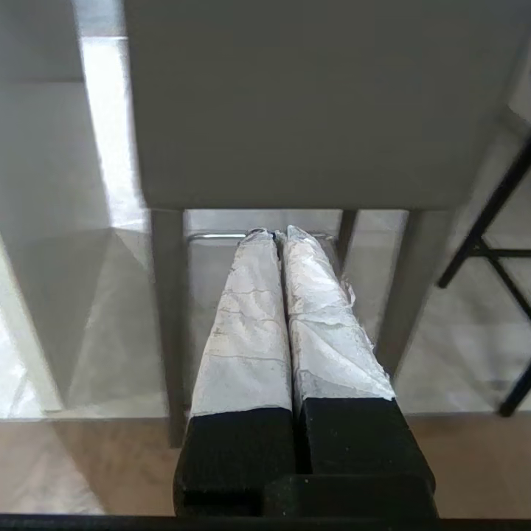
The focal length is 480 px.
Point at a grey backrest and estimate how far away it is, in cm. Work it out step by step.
Location: (319, 102)
Endpoints: (133, 104), (501, 104)
Apparent size = 501 - 133 = 368 px
True size: about 35.6 cm
Depth = focal length * true size / apparent size = 480 * 35.6 / 368 = 46.4 cm
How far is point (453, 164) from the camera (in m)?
0.510
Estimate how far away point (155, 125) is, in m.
0.469
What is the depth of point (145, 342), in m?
1.070
